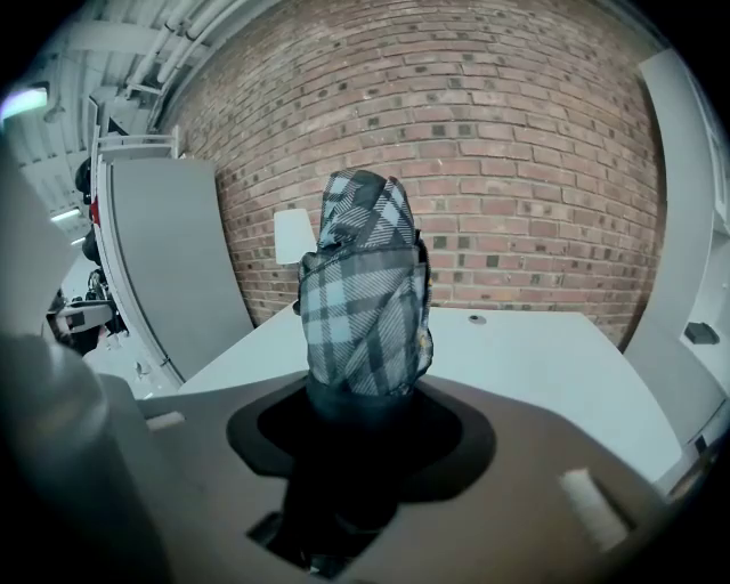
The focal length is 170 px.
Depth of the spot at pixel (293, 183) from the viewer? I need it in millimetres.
The camera is 584 millimetres from the spot at pixel (293, 183).
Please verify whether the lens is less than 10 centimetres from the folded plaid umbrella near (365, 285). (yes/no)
Yes.
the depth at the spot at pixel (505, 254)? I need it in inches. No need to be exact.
It's 18 inches away.
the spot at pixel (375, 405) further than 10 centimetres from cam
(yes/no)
No.
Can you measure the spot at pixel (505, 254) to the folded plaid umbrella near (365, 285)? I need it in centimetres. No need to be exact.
My estimate is 61 centimetres.
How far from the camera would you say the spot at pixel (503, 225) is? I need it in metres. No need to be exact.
0.42 metres.
